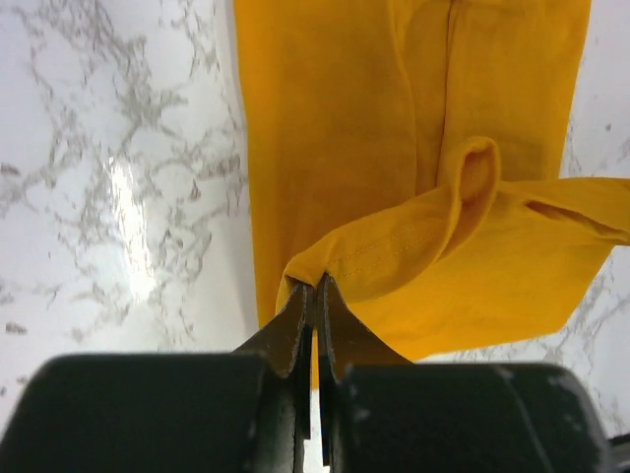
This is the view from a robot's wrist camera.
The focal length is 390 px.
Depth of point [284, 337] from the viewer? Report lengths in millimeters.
88 mm
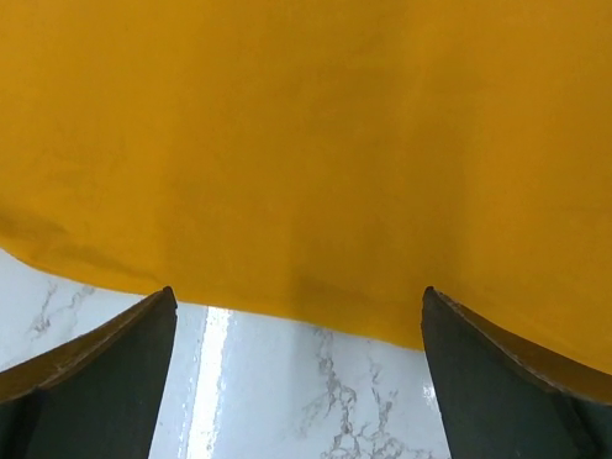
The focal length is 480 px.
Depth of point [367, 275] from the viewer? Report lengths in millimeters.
216 mm
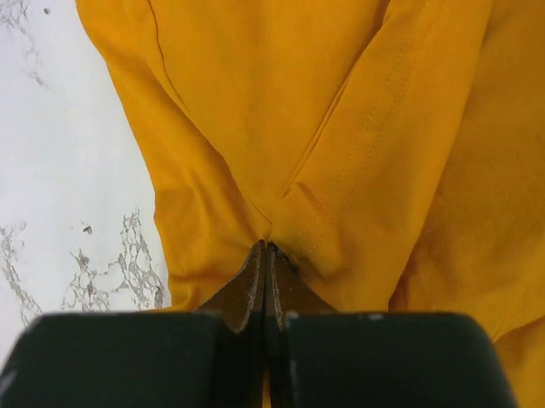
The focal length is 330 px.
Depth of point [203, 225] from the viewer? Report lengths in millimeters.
156 mm
